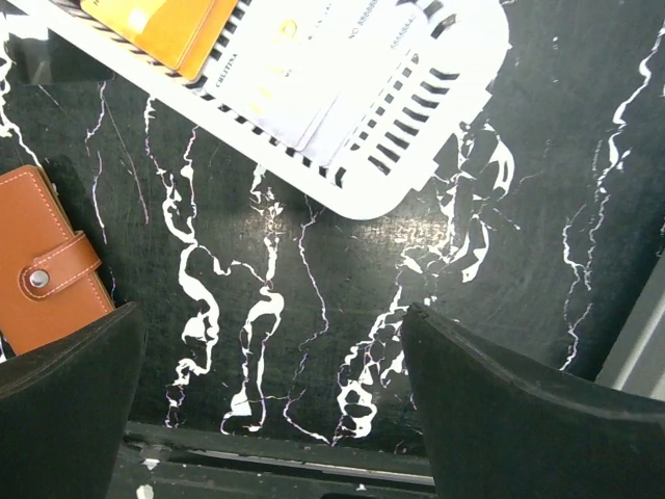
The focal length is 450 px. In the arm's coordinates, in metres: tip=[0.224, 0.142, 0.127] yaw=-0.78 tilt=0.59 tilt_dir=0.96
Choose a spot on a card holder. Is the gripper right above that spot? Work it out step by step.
Card holder: pixel (28, 260)
Going straight down, the gripper lands at: (294, 230)
Offset right in the image ≈ -0.151 m
Offset up in the image ≈ -0.015 m
Image right, in the arm's axes = (cos(yaw), sin(yaw)) = (cos(-0.78), sin(-0.78)) = (0.711, -0.703)
Image up, in the arm's axes = (-sin(yaw), cos(yaw)) = (0.703, 0.711)
Move = offset right × image right + offset up × image up = -0.151 × (0.711, -0.703) + (-0.015) × (0.703, 0.711) = (-0.118, 0.095) m
Target = tip + move = (0.224, 0.142) + (-0.118, 0.095) = (0.106, 0.237) m
Length of the move = √((-0.118)² + 0.095²) = 0.151 m
Lined up (within 0.02 m)? 0.151 ≥ 0.02, so no
